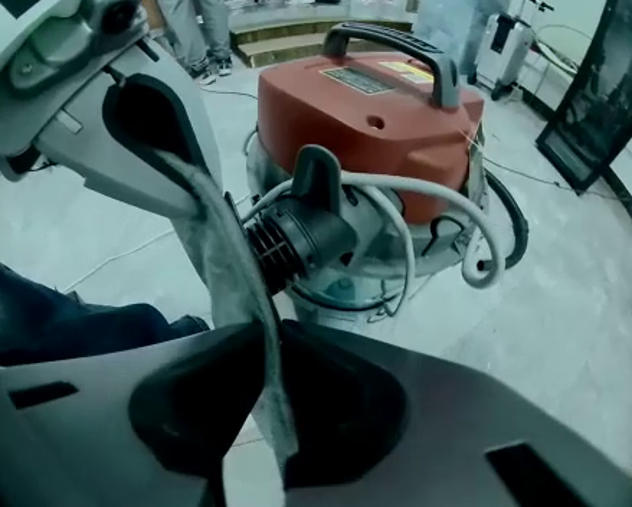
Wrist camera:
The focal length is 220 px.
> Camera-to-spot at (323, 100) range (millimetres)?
128
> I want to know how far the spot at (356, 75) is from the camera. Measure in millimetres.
156
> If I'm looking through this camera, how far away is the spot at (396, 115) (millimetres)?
129
